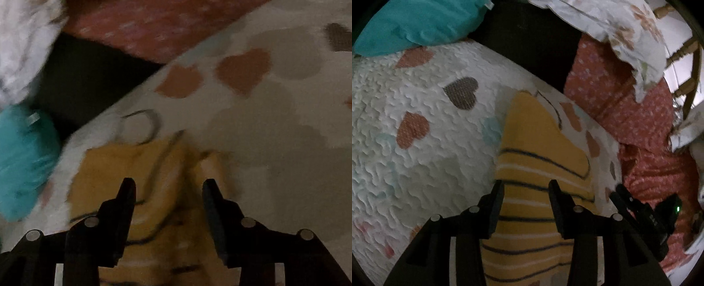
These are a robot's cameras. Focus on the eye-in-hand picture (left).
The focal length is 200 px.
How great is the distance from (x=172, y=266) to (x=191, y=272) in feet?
0.057

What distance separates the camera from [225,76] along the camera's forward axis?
0.283 metres

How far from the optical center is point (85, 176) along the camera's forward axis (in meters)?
0.292

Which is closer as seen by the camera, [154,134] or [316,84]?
[316,84]

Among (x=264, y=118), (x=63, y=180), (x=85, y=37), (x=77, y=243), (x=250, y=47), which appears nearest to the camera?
(x=77, y=243)

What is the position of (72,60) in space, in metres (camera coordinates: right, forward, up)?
(-0.238, 0.392, 0.188)

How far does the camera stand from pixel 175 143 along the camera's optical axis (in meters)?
0.225

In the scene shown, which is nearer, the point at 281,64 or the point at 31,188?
the point at 281,64

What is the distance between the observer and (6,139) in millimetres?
412

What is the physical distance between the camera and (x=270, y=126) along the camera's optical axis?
21.1 centimetres

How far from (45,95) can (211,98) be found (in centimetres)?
45.6

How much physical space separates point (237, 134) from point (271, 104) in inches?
2.18

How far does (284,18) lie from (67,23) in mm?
417

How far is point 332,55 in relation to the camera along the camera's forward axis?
18.6 centimetres

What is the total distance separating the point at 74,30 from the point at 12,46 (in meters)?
0.137

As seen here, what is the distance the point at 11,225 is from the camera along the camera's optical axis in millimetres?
524

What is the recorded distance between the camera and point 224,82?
0.922 ft

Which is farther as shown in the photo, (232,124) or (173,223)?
(232,124)

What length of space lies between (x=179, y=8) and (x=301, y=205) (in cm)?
37.0

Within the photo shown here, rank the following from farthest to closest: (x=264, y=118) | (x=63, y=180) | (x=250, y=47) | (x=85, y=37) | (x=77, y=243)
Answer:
(x=63, y=180) > (x=85, y=37) > (x=250, y=47) > (x=264, y=118) > (x=77, y=243)

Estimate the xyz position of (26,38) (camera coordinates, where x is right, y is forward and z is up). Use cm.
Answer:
(-28.2, 26.5, 19.2)

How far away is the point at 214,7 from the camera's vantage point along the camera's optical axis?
1.053 ft

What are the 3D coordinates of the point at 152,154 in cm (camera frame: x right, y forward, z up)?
(-2.6, 23.0, -1.3)
